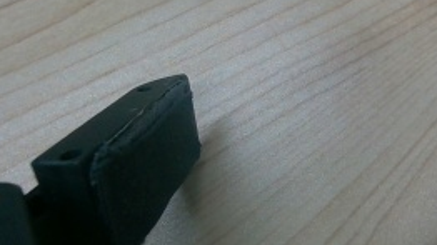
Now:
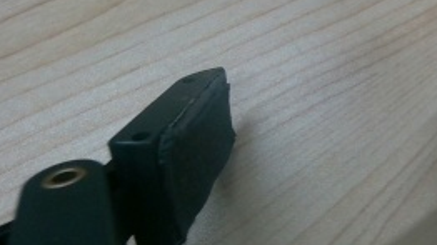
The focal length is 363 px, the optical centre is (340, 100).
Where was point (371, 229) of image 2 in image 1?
[363, 231]
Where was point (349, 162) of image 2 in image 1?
[338, 162]
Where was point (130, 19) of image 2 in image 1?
[104, 19]
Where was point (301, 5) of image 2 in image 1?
out of view
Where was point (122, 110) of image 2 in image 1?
hidden
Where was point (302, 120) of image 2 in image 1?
[288, 120]
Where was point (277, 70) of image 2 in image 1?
[261, 68]
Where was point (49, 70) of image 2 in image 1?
[18, 76]
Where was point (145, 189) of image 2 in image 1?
moved
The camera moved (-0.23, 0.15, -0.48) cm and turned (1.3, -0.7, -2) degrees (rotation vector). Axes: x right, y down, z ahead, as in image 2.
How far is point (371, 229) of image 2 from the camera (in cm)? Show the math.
Match in image 1: (363, 231)
Lens distortion: small
Corrected for the turn = (363, 231) rotated by (-1.3, 0.7, 2) degrees = (363, 241)
Shift in y = 241 - 229 = 12 px
Pixels from centre = 241 - 100 = 141 px
Depth = (focal length * move down - pixels from centre * move ahead) / shift = (363 * 0.15 - 141 * (-0.48)) / 12 = (54.45 - (-67.68)) / 12 = 122.13 / 12 = 10.2 cm
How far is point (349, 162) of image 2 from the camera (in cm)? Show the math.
Match in image 1: (338, 162)
Lens distortion: small
Corrected for the turn = (338, 162) rotated by (-1.3, 0.7, 2) degrees = (340, 170)
Shift in x = 340 - 349 = -9 px, too small to triangulate
Depth by eye: about 10.2 cm
